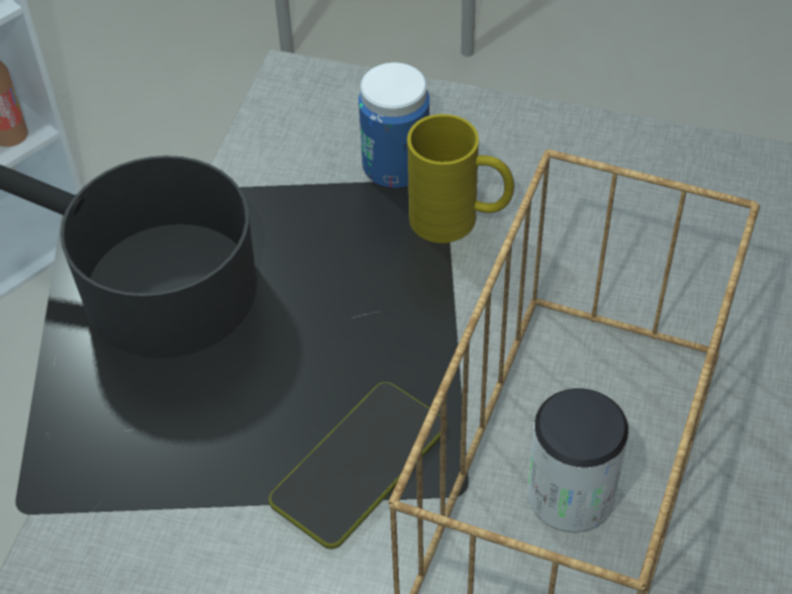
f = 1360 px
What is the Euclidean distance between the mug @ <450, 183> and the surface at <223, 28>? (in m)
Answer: ~1.77 metres
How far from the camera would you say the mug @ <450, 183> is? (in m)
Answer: ~1.26 metres
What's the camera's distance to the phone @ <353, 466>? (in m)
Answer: ~1.16 metres
